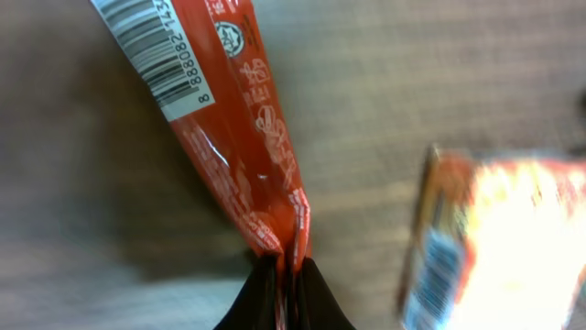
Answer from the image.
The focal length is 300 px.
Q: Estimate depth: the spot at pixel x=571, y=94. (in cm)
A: About 11.4cm from the camera.
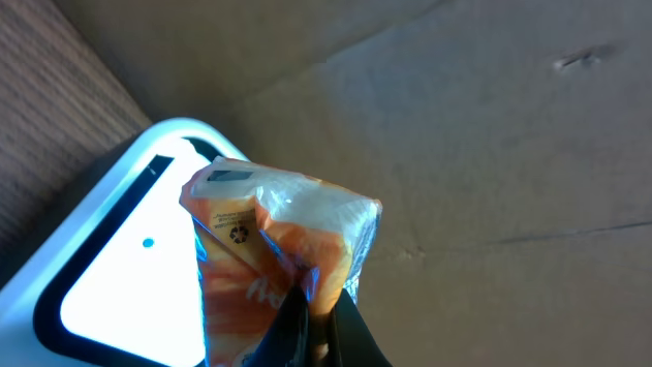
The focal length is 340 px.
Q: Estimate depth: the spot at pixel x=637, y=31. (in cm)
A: About 12.3cm from the camera.
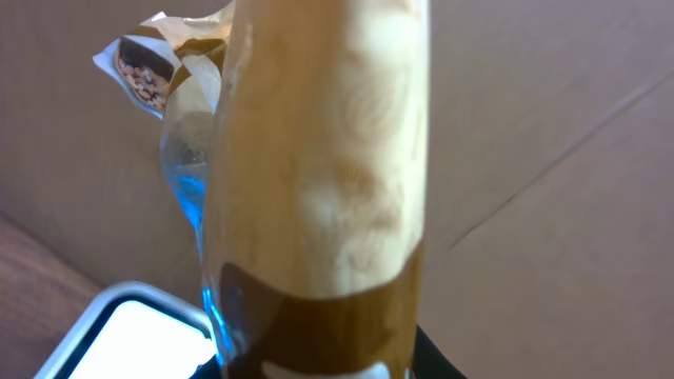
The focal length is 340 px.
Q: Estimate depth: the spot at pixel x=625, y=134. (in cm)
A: About 19.3cm from the camera.
